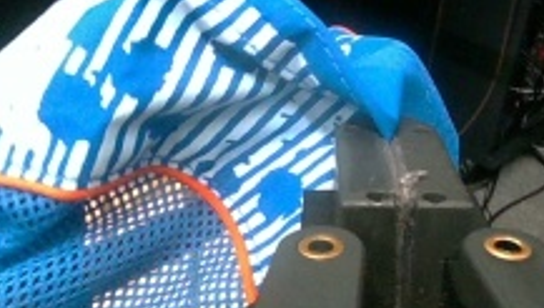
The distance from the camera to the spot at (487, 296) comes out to 67 millimeters.
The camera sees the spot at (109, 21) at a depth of 125 millimeters.
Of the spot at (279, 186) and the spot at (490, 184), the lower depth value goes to the spot at (279, 186).
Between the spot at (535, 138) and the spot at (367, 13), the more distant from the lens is the spot at (535, 138).
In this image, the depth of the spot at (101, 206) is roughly 137 millimeters.
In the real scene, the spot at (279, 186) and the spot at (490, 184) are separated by 1779 millimeters, point to point.
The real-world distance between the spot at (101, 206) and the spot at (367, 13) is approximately 1576 millimeters.
